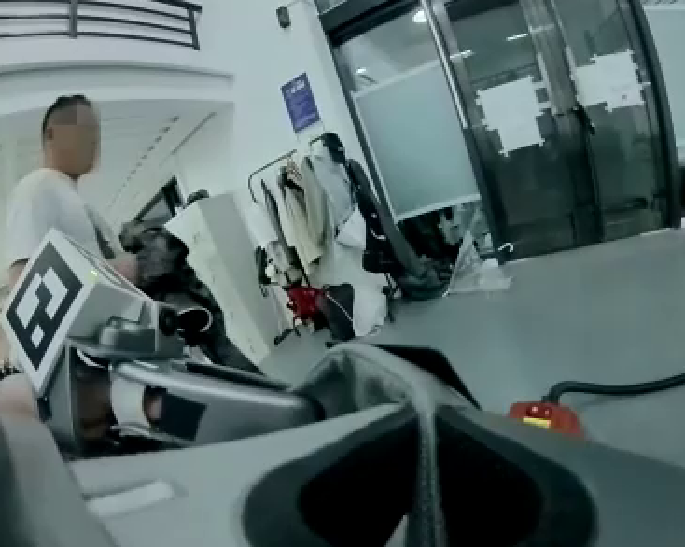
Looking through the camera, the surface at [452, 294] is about 2.16 m away.
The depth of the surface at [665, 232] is 1.34 m.
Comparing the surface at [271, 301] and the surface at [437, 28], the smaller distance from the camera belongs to the surface at [437, 28].
